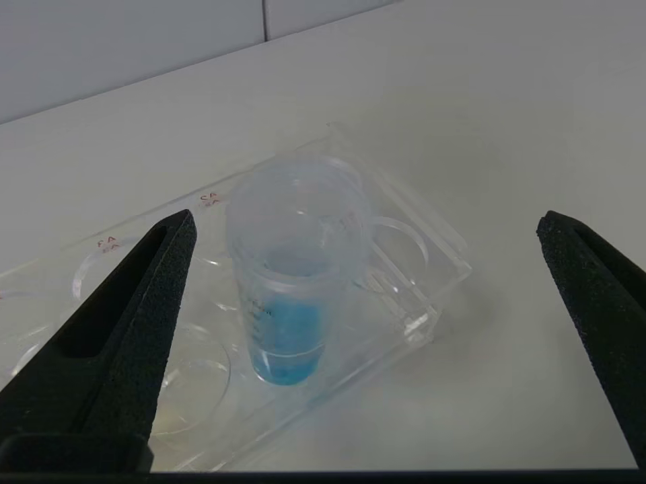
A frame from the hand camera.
Q1. Which of the two, the spot at pixel (322, 360) or the spot at pixel (440, 101), is further from the camera?
A1. I'd go with the spot at pixel (440, 101).

Q2. I want to know how far the spot at pixel (155, 128) is from the camera.
A2. Around 28.6 cm.

Q3. Report the depth value at the spot at pixel (199, 46).
A3. Estimated at 31.9 cm.

Q4. Give the depth of the spot at pixel (231, 387) relative to the camera.
A4. I'd say 19.2 cm.

Q5. Would you say the spot at pixel (265, 229) is behind the spot at pixel (372, 64), depth-wise, from the camera's view? (yes/no)
A5. No.

Q6. distance the spot at pixel (322, 360) and the spot at pixel (372, 64)
A6. approx 24.3 cm

